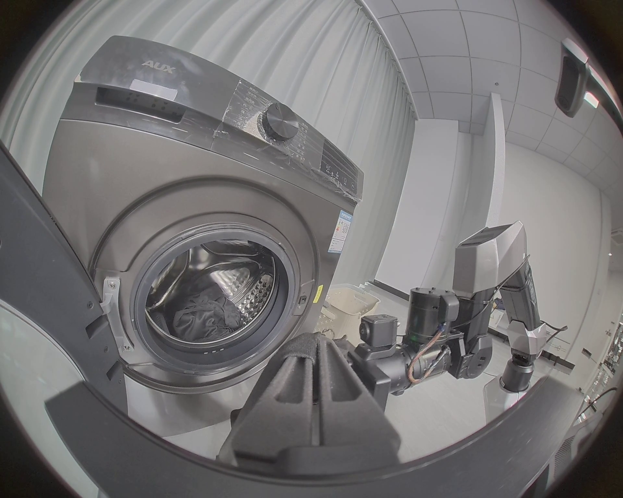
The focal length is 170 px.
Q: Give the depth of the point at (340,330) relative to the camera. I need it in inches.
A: about 27.0 in
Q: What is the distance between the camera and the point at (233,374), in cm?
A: about 32.9 cm
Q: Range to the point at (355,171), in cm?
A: about 40.9 cm
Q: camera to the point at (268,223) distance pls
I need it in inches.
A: about 11.6 in
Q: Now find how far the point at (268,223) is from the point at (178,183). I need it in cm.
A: about 15.8 cm
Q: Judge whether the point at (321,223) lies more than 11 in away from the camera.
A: yes
